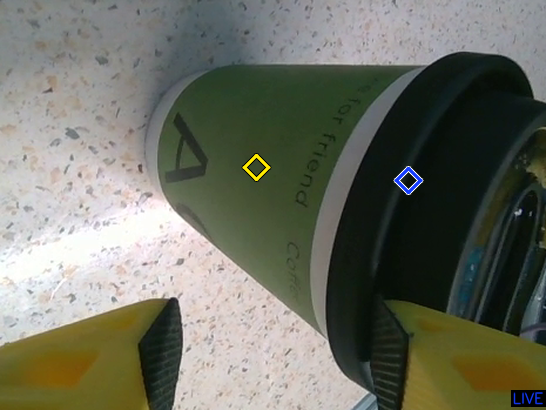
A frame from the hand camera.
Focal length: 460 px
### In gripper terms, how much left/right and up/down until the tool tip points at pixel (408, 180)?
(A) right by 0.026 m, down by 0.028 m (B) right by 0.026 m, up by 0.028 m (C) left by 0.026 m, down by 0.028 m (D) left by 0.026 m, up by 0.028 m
B

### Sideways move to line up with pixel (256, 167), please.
left by 0.005 m

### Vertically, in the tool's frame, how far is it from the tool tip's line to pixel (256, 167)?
up by 0.017 m

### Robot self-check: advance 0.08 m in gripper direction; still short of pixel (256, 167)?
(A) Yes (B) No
B

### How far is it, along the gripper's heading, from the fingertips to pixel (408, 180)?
0.010 m

